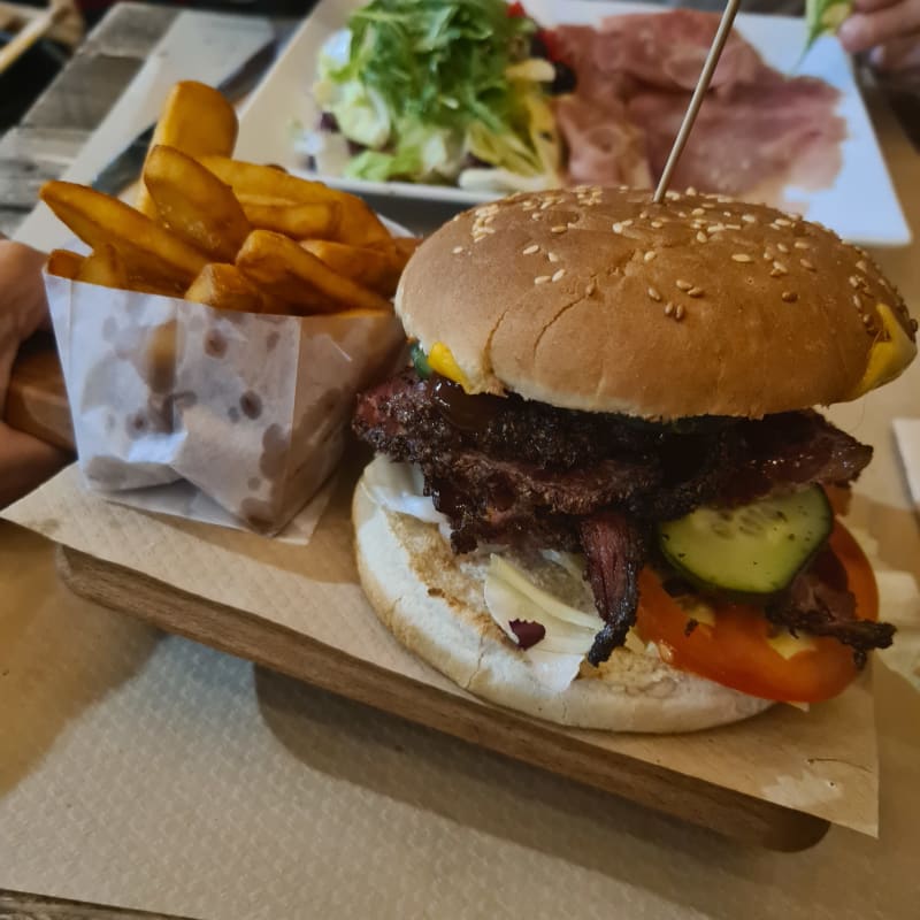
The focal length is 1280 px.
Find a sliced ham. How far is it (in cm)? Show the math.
Position in the image: (658, 101)
Endpoints: (554, 53), (837, 145)
Size in the image = √((837 - 554)² + (145 - 53)²) = 298 px
True size ≈ 12.1 cm
Distance from the camera = focal length · true size / size in the image = 1280 · 12.1 / 298 = 52.0 cm
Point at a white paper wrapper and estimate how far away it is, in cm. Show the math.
Position in the image: (211, 395)
Endpoints: (66, 374), (349, 415)
Size in the image = √((349 - 66)² + (415 - 374)²) = 286 px
True size ≈ 7.1 cm
Distance from the camera = focal length · true size / size in the image = 1280 · 7.1 / 286 = 31.8 cm
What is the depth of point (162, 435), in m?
0.32
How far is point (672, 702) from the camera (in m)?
0.29
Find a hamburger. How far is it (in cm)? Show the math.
Position in the image: (629, 459)
Endpoints: (556, 721), (703, 197)
Size in the image = √((703 - 556)² + (721 - 197)²) = 544 px
True size ≈ 12.3 cm
Distance from the camera = focal length · true size / size in the image = 1280 · 12.3 / 544 = 28.9 cm
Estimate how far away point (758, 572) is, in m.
0.29
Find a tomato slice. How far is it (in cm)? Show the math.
Position in the image: (751, 635)
Endpoints: (643, 639), (878, 616)
Size in the image = √((878 - 643)² + (639 - 616)²) = 236 px
True size ≈ 5.3 cm
Distance from the camera = focal length · true size / size in the image = 1280 · 5.3 / 236 = 28.7 cm
